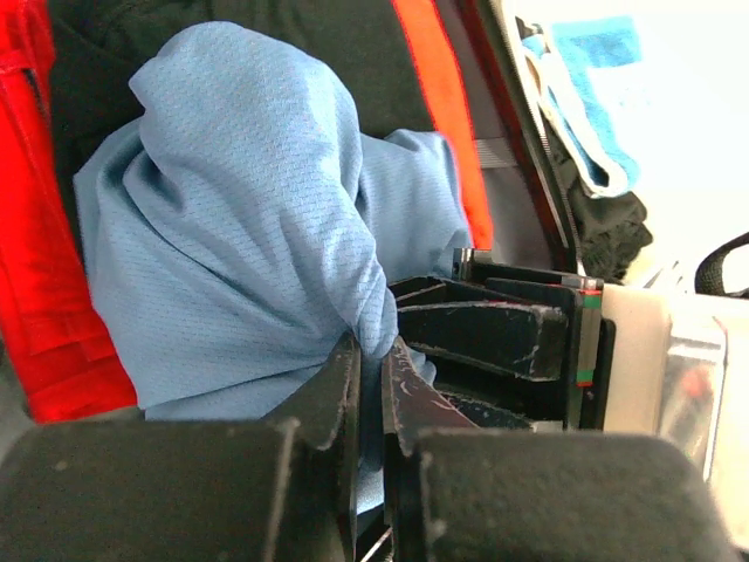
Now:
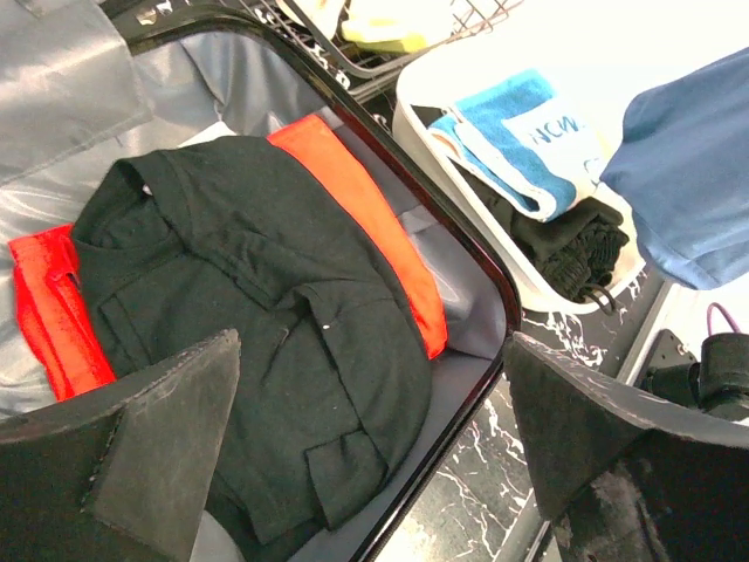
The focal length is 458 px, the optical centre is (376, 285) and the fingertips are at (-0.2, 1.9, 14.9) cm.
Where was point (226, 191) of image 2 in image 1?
[308, 30]
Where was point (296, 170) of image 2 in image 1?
[395, 33]
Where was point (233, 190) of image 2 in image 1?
[317, 32]
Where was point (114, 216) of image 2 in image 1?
[136, 4]
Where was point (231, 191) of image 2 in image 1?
[313, 33]
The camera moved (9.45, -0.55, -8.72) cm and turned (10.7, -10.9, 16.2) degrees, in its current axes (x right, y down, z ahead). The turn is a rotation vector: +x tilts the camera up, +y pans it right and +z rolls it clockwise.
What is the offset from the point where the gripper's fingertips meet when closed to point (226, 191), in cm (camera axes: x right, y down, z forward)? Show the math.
Match in image 1: (308, 30)
Lens distortion: small
Corrected for the turn = (308, 30) rotated by (-10.7, 10.9, -16.2) degrees = (346, 150)
Shift in x = 346 − 226 = 120 px
Pixels from centre = 346 − 376 = -30 px
Depth = (focal length × move right − pixels from centre × move ahead) ÷ shift = (458 × 9.45 − (-30) × (-8.72)) ÷ 120 = (4328.1 − 261.6) ÷ 120 = 4066.5 ÷ 120 = 33.9 cm
Right of the camera = (x − centre x) × depth ÷ focal length = (226 − 376) × 33.9 ÷ 458 = -11.1 cm
Down from the camera = (y − centre y) × depth ÷ focal length = (191 − 285) × 33.9 ÷ 458 = -7.0 cm
Offset = (right, down, depth) − fingertips = (-11.1, -7.0, 33.9) − (-0.2, 1.9, 14.9) = (-10.9, -8.9, 19.0) cm
Is that point where the fingertips would close? no
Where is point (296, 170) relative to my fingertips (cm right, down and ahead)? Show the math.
Match in image 1: (395, 33)
Lens distortion: small
Corrected for the turn = (395, 33) rotated by (-10.7, 10.9, -16.2) degrees = (422, 125)
Shift in x = 422 − 296 = 126 px
Pixels from centre = 422 − 376 = 46 px
Depth = (focal length × move right − pixels from centre × move ahead) ÷ shift = (458 × 9.45 − 46 × (-8.72)) ÷ 126 = (4328.1 − (-401.12)) ÷ 126 = 4729.22 ÷ 126 = 37.5 cm
Right of the camera = (x − centre x) × depth ÷ focal length = (296 − 376) × 37.5 ÷ 458 = -6.6 cm
Down from the camera = (y − centre y) × depth ÷ focal length = (170 − 285) × 37.5 ÷ 458 = -9.4 cm
Offset = (right, down, depth) − fingertips = (-6.6, -9.4, 37.5) − (-0.2, 1.9, 14.9) = (-6.4, -11.3, 22.6) cm
Is that point where the fingertips would close? no
